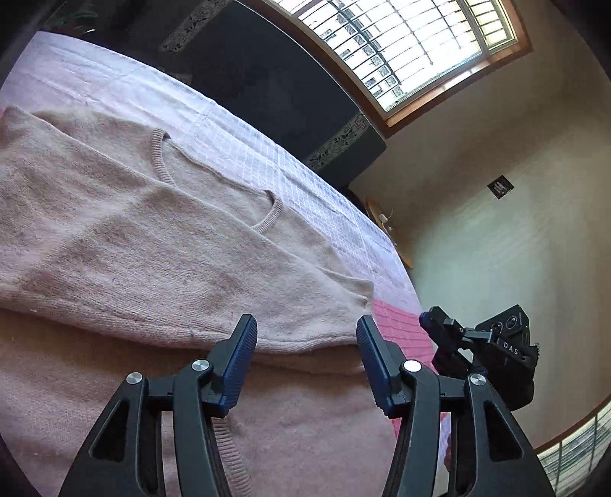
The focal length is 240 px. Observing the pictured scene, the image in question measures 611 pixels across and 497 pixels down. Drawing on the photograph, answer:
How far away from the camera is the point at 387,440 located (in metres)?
0.230

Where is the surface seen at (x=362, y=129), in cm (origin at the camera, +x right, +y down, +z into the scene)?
(31.8, -72.7, 115.5)

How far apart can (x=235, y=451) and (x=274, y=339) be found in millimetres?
89

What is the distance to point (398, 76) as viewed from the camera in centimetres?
117.6

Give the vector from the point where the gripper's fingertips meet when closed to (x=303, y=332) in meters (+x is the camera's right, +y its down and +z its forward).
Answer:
(-0.002, 0.027, 0.059)

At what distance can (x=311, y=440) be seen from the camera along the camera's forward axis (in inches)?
6.26

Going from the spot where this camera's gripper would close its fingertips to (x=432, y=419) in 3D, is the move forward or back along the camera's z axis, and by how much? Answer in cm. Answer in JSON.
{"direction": "back", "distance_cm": 8.1}

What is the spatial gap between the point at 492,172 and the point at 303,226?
6.168ft

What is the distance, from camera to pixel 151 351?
111 millimetres

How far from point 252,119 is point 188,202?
3.350 ft

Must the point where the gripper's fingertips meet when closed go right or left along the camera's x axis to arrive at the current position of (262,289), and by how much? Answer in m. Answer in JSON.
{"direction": "left", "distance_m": 0.035}

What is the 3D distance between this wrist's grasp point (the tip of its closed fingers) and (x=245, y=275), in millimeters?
76

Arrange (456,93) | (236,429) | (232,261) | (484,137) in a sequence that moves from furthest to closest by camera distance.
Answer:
(484,137), (456,93), (232,261), (236,429)

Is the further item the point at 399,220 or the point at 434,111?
the point at 399,220

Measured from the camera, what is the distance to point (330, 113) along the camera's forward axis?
1.049m

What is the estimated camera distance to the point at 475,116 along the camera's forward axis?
116.1 centimetres

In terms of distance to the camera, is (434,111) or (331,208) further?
(434,111)

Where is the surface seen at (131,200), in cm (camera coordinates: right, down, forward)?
(-12.7, -4.2, 13.3)

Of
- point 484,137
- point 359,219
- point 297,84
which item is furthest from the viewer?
point 484,137

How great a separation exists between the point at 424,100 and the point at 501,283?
1.314 metres

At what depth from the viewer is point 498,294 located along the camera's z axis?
1.128 metres

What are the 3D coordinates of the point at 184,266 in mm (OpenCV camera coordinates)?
(-83, 5, 145)

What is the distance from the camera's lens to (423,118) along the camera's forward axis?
4.057 ft

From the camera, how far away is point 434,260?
153.8 centimetres

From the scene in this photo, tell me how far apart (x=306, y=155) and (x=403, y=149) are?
741mm

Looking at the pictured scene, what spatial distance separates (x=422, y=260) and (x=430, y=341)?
1.147 metres

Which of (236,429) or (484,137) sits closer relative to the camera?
(236,429)
